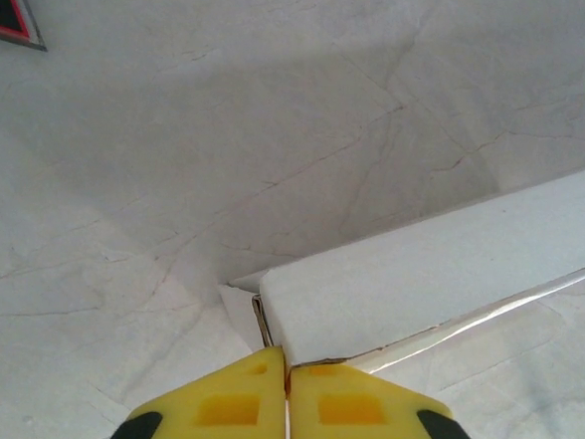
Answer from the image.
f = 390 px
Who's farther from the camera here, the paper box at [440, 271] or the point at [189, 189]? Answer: point at [189, 189]
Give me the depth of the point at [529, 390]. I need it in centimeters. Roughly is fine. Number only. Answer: 28
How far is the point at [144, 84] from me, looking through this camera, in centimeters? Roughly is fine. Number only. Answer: 20
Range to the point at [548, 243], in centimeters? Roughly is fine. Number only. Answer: 12
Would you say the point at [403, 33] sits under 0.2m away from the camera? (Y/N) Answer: N
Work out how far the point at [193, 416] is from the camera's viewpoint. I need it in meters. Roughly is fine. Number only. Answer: 0.06
